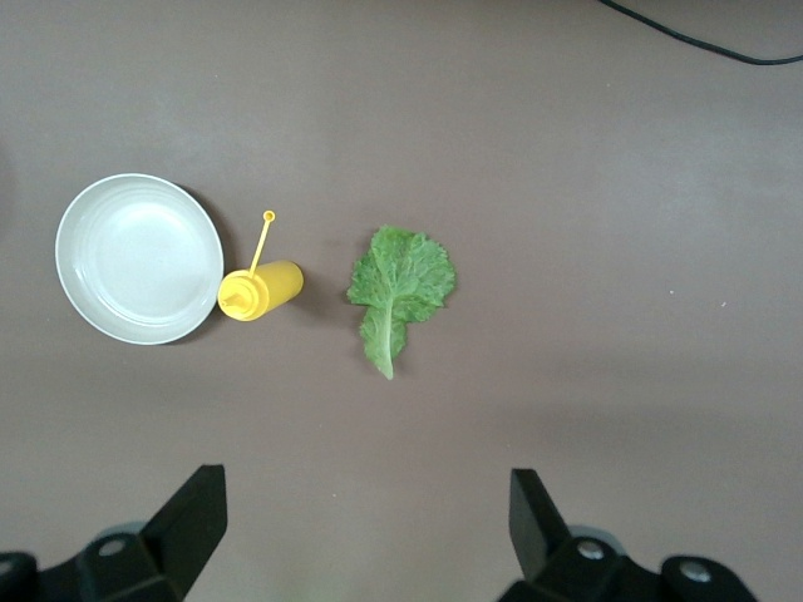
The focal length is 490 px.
<question>Someone faces the lens and wants the leaf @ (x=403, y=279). Starting from the yellow squeeze bottle @ (x=249, y=294), which way should they reach, their right or left?
(A) right (B) left</question>
<answer>B</answer>
<question>To close the gap between the yellow squeeze bottle @ (x=249, y=294) and the leaf by moving only the leaf, which way should the arm slide it in the image, right or left?
(A) right (B) left</question>
<answer>B</answer>
